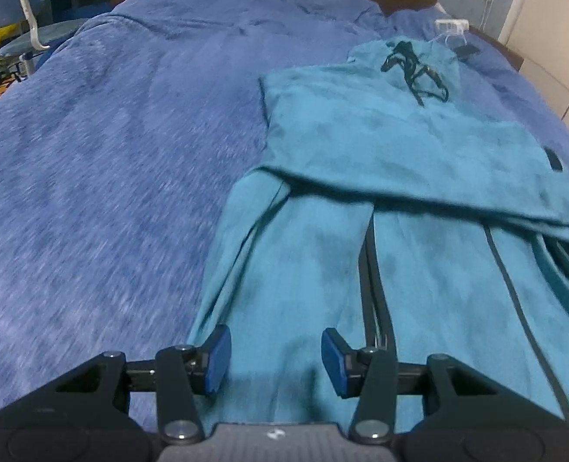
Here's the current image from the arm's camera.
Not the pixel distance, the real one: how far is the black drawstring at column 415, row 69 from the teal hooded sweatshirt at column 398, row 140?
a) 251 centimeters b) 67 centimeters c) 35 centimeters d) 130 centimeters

c) 35 centimeters

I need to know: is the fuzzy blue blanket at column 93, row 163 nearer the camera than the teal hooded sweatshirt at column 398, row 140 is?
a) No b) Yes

b) Yes

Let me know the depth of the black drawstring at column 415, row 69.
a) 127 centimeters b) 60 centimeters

b) 60 centimeters

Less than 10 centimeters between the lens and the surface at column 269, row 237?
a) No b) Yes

a) No

